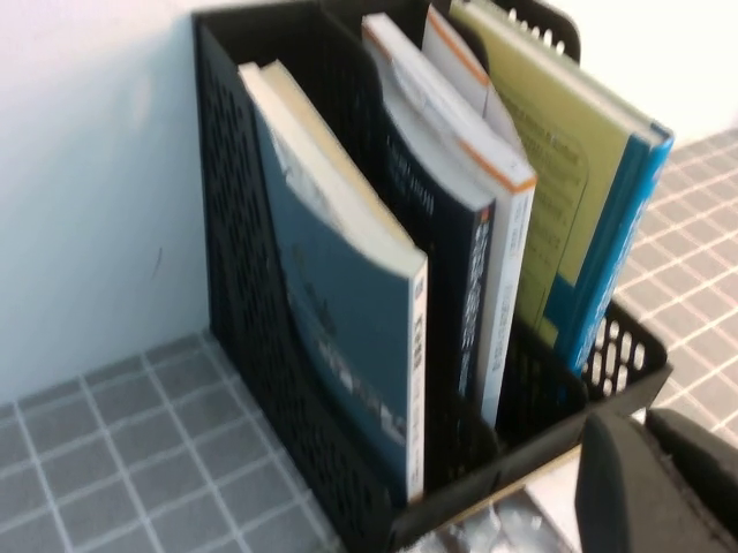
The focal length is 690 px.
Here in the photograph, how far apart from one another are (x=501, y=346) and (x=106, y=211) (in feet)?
0.938

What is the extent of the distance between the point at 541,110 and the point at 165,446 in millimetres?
363

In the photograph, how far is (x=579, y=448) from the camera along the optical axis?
0.496 metres

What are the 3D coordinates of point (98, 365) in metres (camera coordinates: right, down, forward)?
(-0.218, 0.066, 0.576)

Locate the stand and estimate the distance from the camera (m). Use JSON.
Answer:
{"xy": [242, 288], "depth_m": 0.512}

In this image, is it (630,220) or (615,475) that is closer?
(615,475)

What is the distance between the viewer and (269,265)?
17.46 inches

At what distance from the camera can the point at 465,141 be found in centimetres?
37.1

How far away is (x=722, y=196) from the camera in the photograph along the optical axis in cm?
88.2

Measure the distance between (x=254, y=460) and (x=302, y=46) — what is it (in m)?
0.304

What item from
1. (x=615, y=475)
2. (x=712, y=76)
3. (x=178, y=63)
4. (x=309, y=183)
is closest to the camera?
(x=615, y=475)

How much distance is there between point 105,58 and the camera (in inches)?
16.75

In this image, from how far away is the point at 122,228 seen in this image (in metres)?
0.507

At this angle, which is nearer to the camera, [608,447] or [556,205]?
[608,447]

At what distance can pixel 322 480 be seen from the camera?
18.96 inches

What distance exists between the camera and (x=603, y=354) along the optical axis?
0.560m

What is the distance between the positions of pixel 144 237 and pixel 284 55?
0.555 ft

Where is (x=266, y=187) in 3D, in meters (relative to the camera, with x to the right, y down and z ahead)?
(-0.056, -0.057, 0.401)
